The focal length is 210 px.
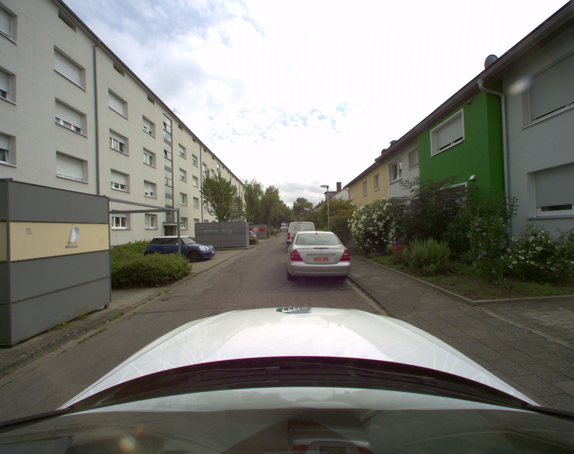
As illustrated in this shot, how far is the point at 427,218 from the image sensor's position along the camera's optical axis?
7.37 meters

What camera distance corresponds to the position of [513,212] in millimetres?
6687

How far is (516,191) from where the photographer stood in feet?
21.5

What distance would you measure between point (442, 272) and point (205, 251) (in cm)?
1050

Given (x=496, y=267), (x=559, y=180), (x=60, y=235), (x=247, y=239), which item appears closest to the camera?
(x=60, y=235)

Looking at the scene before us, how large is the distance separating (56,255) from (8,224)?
726 mm

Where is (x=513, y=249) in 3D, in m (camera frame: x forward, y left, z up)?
(5.06, -5.25, -0.56)

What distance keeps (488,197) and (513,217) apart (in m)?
1.79

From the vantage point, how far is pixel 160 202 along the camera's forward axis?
67.6 feet

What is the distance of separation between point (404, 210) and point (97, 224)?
8.63m

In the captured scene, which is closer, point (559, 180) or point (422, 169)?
point (559, 180)

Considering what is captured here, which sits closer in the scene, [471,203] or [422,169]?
[471,203]

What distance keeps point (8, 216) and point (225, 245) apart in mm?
16374

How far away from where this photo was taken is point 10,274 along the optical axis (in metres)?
2.94

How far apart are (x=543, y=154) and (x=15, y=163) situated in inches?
772

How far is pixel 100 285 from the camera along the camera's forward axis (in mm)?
4293

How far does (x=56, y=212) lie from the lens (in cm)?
351

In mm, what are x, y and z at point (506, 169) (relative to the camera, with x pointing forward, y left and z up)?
(6820, -6836, 1751)

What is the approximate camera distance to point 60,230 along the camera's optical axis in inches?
140

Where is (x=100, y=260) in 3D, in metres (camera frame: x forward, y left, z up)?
(4.30, 3.82, -0.69)

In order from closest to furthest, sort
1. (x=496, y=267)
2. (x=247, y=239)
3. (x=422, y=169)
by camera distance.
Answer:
(x=496, y=267)
(x=422, y=169)
(x=247, y=239)

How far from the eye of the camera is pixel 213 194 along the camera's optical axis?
2355cm

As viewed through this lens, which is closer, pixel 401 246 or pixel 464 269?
pixel 464 269
